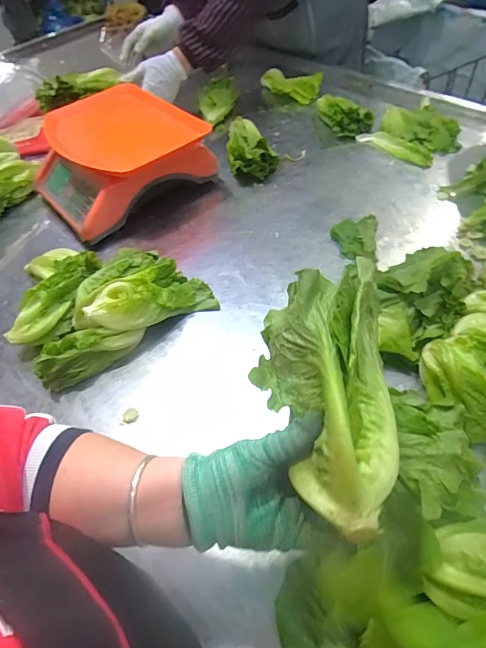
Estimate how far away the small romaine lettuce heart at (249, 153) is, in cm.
86.7
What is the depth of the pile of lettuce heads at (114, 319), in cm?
64.5
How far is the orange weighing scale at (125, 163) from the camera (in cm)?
81.4
